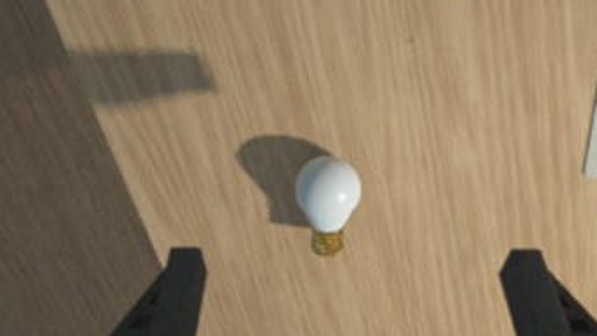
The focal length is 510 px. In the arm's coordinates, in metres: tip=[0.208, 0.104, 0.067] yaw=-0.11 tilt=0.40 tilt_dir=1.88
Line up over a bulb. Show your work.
Bulb: pixel (328, 200)
Where the gripper would land: (375, 136)
Offset right in the picture ≈ -0.016 m
Offset up in the picture ≈ -0.017 m
Picture right, in the arm's axes = (cos(yaw), sin(yaw)) = (cos(-0.11), sin(-0.11)) = (0.994, -0.110)
Picture up, in the arm's axes = (-sin(yaw), cos(yaw)) = (0.110, 0.994)
Move = offset right × picture right + offset up × picture up = -0.016 × (0.994, -0.110) + (-0.017) × (0.110, 0.994) = (-0.018, -0.015) m
New position = tip + move = (0.208, 0.104) + (-0.018, -0.015) = (0.190, 0.089) m
Distance to move = √((-0.018)² + (-0.015)²) = 0.023 m
Lined up before moving (within 0.02 m)? 0.023 ≥ 0.02, so no
